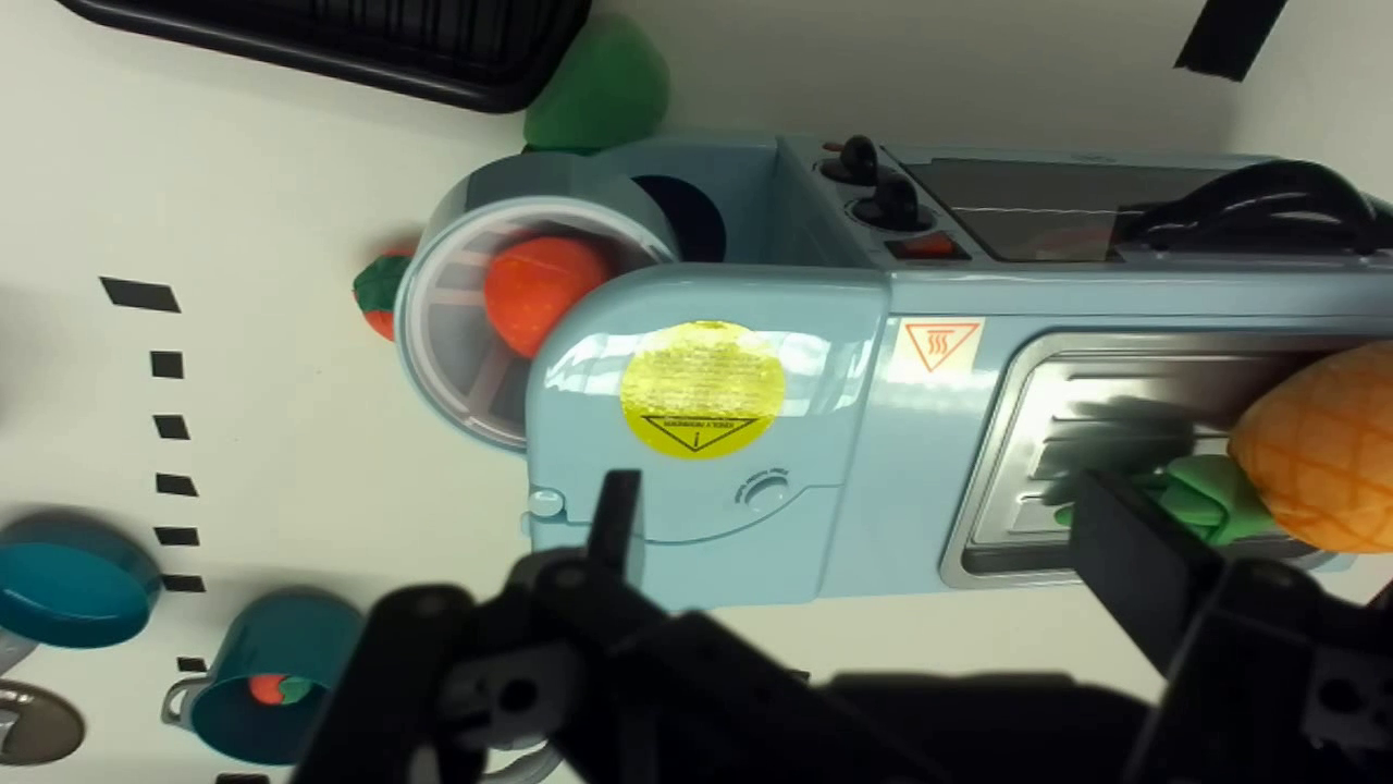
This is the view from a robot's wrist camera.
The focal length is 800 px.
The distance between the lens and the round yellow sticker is 12.1 inches.
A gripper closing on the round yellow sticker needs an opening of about 2.5 inches.
